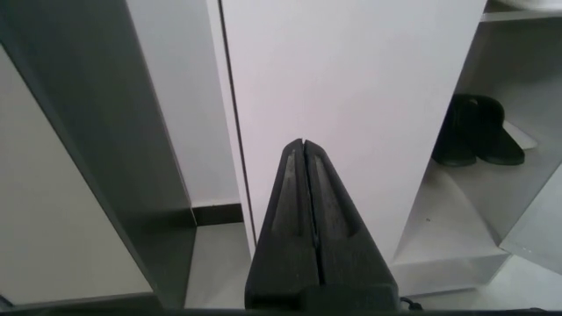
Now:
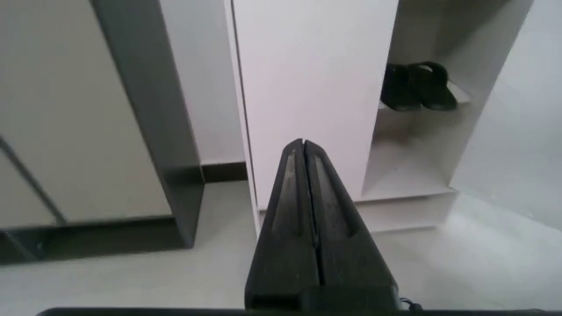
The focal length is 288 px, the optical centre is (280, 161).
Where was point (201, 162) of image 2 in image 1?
[192, 204]
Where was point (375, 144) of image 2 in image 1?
hidden
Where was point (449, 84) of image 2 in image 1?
[505, 124]
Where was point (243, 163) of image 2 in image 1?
[239, 202]
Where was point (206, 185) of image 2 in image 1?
[199, 228]
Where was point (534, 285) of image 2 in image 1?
out of view
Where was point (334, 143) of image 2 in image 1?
[363, 209]
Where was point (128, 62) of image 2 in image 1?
[80, 115]
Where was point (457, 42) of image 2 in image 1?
[515, 69]
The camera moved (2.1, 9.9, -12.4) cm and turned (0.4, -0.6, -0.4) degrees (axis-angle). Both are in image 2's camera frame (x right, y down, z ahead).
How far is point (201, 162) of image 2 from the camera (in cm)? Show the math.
Same point in image 1: (192, 204)
Lens distortion: small
With the camera's turn undone = (192, 204) rotated by (-0.4, 0.6, 0.4) degrees = (195, 205)
Shift in y = 205 - 162 = 43 px
Pixels from centre = 205 - 161 = 44 px
Depth = (focal length * move down - pixels from centre * move ahead) / shift = (288 * 9.9 - 44 * (-12.4)) / 43 = (2851.2 - (-545.6)) / 43 = 3396.8 / 43 = 79.0 cm
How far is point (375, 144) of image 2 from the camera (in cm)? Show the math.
Same point in image 1: hidden, so can't triangulate
Depth ~ 72.3 cm
